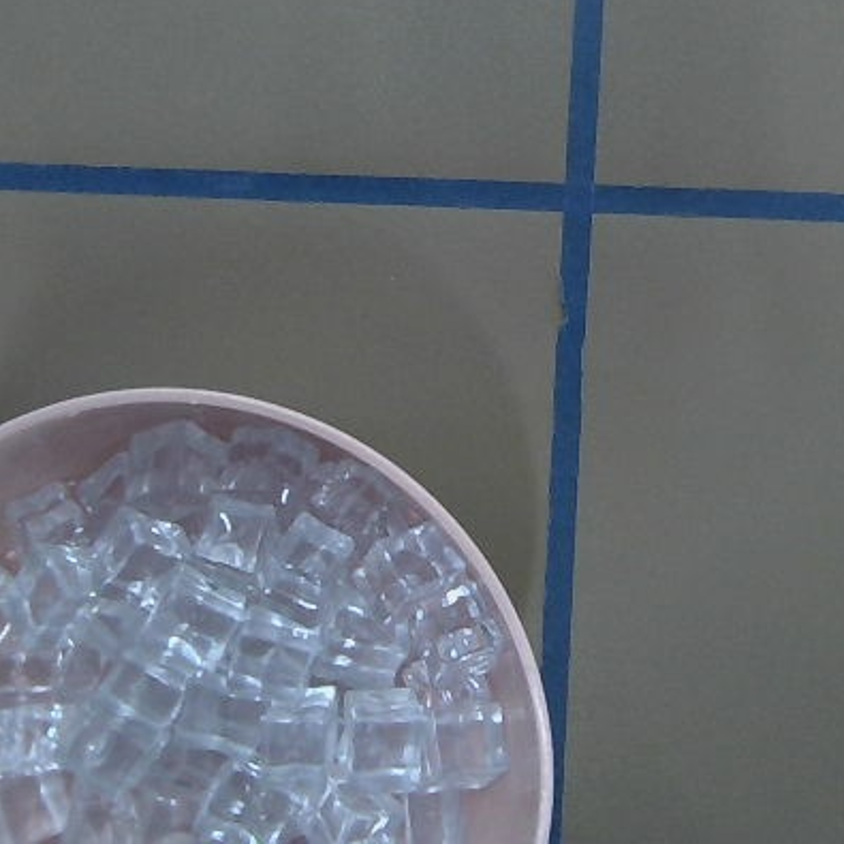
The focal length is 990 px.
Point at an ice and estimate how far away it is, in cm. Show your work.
Pixel: (387, 725)
Edges: (342, 733), (428, 745)
Size in pixels = √((428 − 342)² + (745 − 733)²) = 87 px
Actual size ≈ 2.6 cm
Distance from the camera = focal length × actual size / size in pixels = 990 × 2.6 / 87 = 29.6 cm
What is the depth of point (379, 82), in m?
0.348
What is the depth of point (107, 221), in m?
0.354
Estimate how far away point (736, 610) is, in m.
0.347
